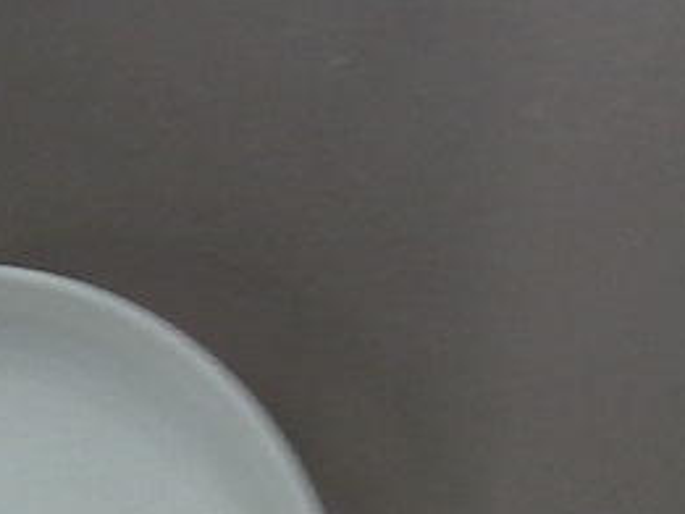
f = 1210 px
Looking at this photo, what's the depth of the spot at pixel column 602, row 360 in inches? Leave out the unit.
12.7
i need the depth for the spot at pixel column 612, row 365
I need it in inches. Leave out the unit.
12.7
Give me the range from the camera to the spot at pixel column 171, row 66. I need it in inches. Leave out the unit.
13.1
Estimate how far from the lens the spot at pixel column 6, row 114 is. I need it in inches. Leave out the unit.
12.9
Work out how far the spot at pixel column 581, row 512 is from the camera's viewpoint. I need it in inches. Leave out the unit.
12.4
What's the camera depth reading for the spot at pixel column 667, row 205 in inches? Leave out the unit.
12.9
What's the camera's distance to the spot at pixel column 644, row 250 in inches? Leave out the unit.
12.9
